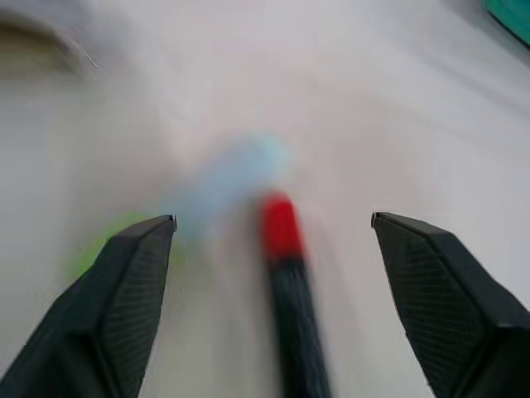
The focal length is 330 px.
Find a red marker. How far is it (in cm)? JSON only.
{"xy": [281, 249], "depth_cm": 15.0}
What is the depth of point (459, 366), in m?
0.062
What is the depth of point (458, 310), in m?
0.062
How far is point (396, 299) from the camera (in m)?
0.088
